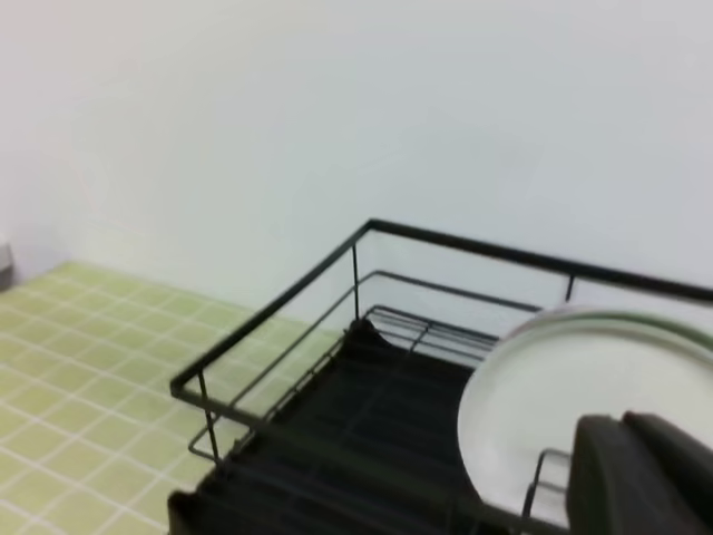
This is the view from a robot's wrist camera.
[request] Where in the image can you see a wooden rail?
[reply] I don't see the wooden rail anywhere in the frame.
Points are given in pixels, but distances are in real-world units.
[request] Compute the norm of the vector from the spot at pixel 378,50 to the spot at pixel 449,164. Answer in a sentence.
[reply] The segment joining the spot at pixel 378,50 and the spot at pixel 449,164 has a length of 0.120 m.
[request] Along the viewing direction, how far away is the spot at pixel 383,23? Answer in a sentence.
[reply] The camera is separated from the spot at pixel 383,23 by 0.590 m.
